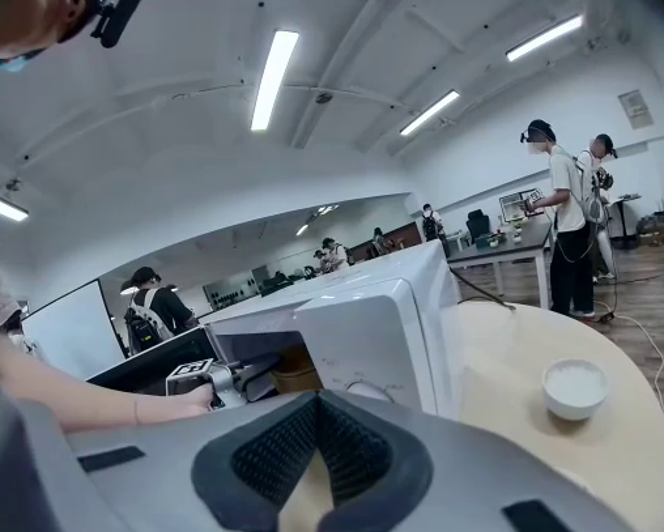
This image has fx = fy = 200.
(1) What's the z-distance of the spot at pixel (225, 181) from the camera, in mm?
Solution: Roughly 2711 mm.
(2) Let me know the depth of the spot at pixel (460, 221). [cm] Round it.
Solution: About 402 cm from the camera.
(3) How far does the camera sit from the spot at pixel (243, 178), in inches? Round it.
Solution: Somewhere near 112 in.
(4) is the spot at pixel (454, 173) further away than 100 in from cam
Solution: Yes
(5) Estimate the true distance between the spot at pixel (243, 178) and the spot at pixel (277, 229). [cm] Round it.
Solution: It comes to 168 cm.
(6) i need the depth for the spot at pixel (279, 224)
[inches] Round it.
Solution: About 175 in from the camera.
